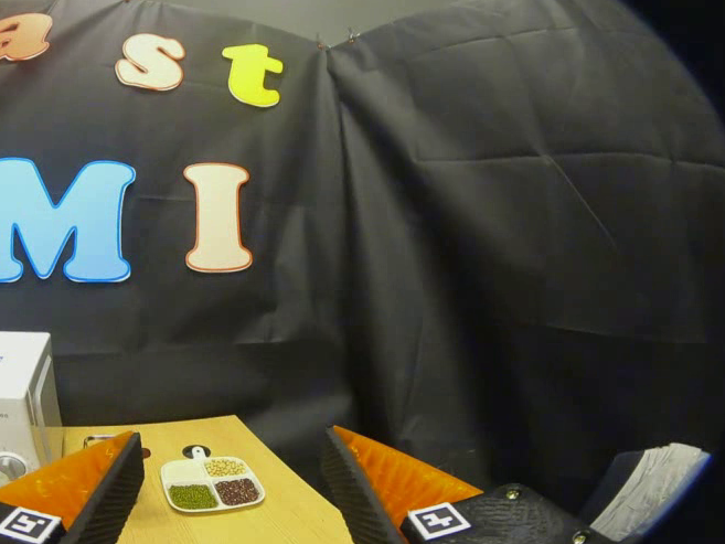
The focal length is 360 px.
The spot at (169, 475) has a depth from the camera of 40.5 cm.
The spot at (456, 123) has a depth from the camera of 77.4 cm.
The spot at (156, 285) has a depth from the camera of 64.6 cm.
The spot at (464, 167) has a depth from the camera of 76.9 cm.
